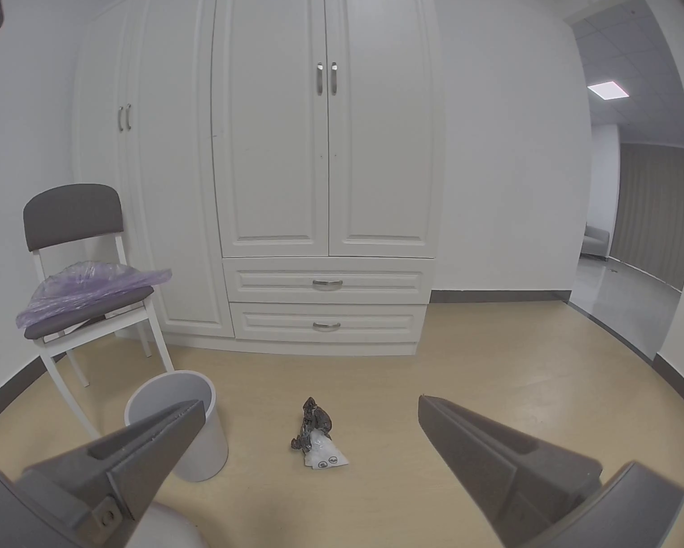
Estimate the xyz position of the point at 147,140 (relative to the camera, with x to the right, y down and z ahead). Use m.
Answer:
(-0.708, -0.524, 0.621)

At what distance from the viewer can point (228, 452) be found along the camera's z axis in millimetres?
499

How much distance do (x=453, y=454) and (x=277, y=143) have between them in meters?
0.83

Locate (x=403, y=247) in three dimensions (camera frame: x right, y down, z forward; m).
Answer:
(0.219, -0.093, 0.828)

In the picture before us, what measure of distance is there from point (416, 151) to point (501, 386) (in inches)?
37.00

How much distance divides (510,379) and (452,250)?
0.83 m

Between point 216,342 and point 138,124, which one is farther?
point 216,342

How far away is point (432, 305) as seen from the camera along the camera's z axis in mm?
1511

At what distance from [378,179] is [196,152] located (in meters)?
0.64

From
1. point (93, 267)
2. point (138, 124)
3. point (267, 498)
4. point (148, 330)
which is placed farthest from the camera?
point (148, 330)

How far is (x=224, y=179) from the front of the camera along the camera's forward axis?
708mm

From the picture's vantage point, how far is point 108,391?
0.57m

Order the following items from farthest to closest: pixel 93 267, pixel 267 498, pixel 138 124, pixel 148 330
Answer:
1. pixel 148 330
2. pixel 138 124
3. pixel 93 267
4. pixel 267 498

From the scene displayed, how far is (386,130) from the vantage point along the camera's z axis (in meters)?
0.70

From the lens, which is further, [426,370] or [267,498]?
[426,370]

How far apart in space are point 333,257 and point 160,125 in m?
0.82

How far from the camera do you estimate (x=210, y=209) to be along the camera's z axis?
737 millimetres

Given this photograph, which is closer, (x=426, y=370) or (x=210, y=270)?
(x=210, y=270)

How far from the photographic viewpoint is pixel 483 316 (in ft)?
4.52

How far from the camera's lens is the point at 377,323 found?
92.4 cm

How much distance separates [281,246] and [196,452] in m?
0.67

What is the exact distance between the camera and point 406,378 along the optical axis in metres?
0.86

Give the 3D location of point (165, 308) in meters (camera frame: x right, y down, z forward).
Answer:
(-0.785, 0.147, 0.850)
